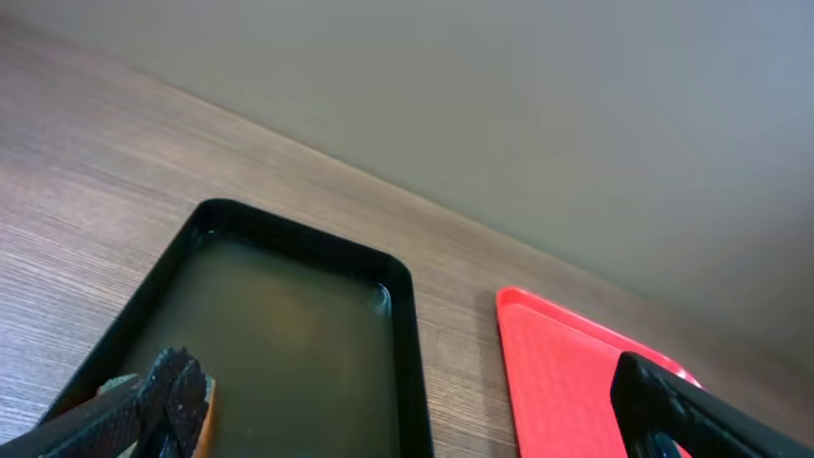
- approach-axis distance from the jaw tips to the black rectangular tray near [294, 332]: 0.17 meters
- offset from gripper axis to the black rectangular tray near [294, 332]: 0.08 meters to the left; 0.13 meters down
